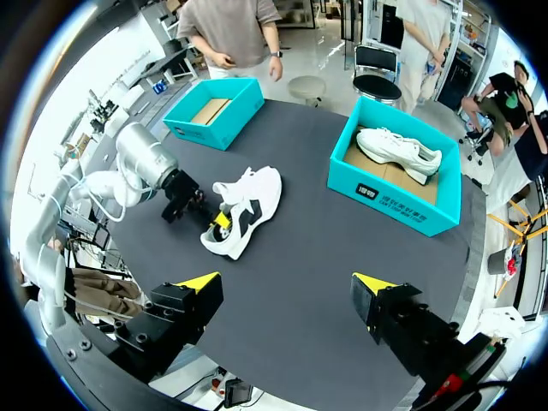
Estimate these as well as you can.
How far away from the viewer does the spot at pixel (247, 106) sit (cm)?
about 61.6 centimeters
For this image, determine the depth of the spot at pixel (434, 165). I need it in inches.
about 15.2 inches
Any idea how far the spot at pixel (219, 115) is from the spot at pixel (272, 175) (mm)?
about 290 millimeters
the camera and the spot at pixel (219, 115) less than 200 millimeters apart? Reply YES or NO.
NO
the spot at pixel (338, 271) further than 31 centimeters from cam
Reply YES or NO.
YES
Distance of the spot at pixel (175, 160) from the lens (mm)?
about 357 millimeters
